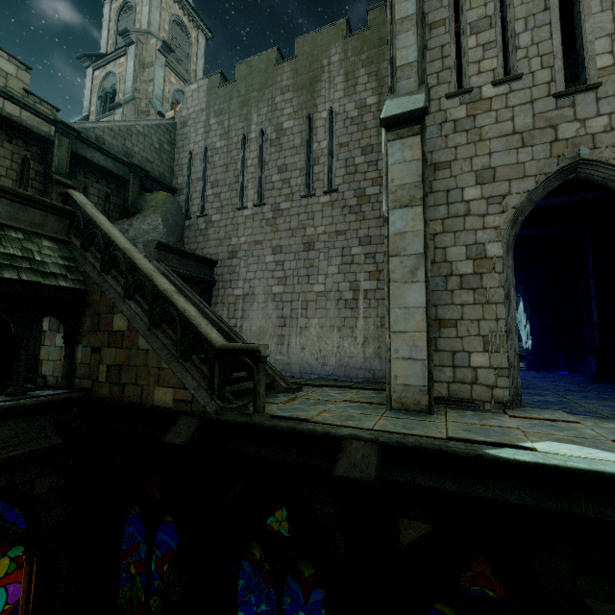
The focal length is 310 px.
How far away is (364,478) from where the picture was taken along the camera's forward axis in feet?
13.2

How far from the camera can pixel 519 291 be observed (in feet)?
51.8

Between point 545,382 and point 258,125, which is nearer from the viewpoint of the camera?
point 545,382

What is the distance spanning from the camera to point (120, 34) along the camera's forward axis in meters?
18.7

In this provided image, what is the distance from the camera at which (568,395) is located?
8031 mm

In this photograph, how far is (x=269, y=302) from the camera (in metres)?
12.1

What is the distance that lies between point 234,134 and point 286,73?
340cm

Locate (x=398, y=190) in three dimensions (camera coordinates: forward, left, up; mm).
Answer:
(6500, -1920, 2468)

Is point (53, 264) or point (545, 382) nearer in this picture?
point (53, 264)

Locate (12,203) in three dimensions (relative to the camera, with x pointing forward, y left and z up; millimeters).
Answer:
(7199, 6918, 2441)

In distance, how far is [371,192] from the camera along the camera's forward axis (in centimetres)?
1134

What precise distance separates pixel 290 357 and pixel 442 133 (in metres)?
8.08

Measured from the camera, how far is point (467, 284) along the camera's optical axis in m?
6.74

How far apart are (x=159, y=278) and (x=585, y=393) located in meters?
11.3

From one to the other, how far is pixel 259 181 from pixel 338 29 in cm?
685

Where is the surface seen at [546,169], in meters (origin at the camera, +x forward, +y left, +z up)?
(6.37, -4.94, 2.86)

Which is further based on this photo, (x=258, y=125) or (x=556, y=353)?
(x=556, y=353)

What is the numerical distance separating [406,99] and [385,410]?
6.73 meters

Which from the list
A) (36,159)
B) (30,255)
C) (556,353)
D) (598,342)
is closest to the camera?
(30,255)

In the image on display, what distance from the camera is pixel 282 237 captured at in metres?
12.5

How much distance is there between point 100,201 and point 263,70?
925 centimetres

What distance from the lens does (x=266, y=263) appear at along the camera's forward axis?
12523mm

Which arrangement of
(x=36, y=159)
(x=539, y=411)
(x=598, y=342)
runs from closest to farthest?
(x=539, y=411) < (x=36, y=159) < (x=598, y=342)
